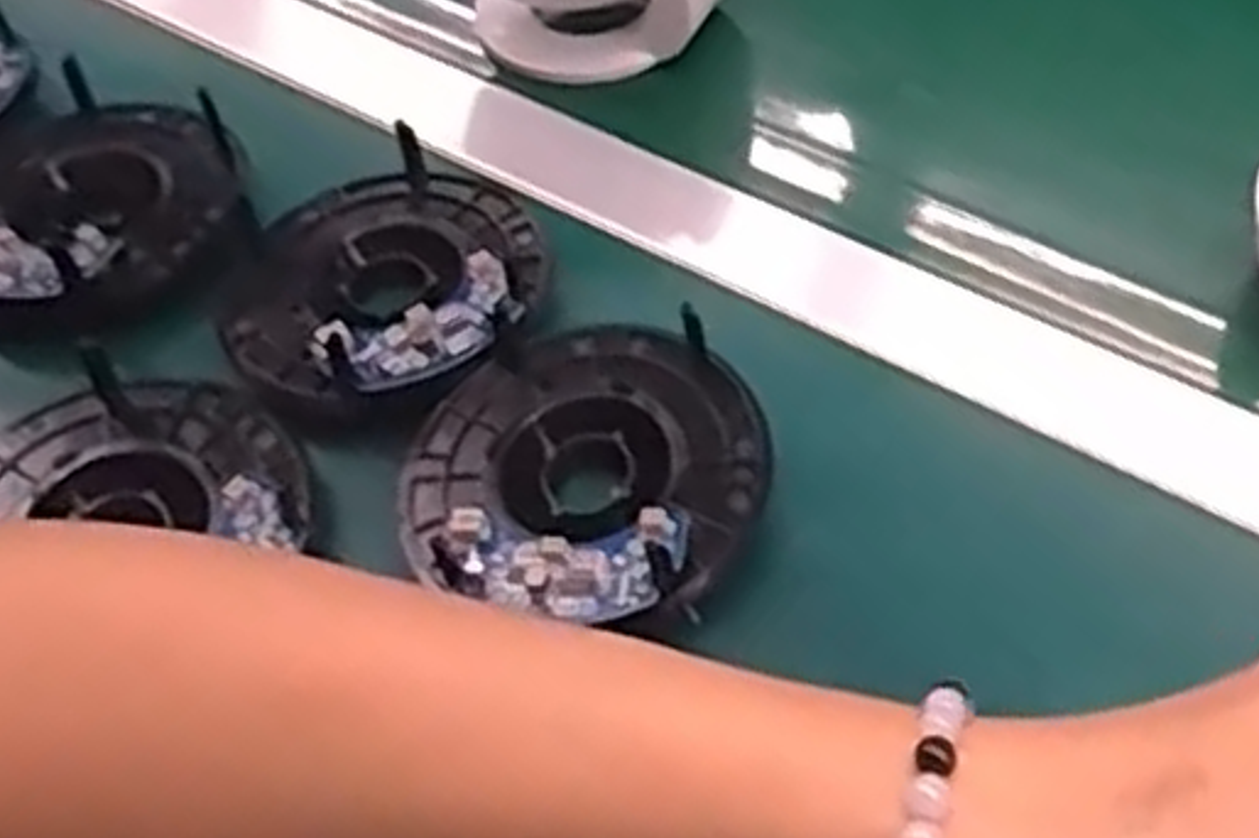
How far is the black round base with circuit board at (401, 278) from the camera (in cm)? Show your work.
Edge pixels: (258, 397), (508, 192)
True span ≈ 10.3 cm
Apparent span = √((508 - 258)² + (397 - 192)²) = 323 px
Focal length ≈ 1520 px
Distance = focal length × true span / apparent span = 1520 × 10.3 / 323 = 48.5 cm
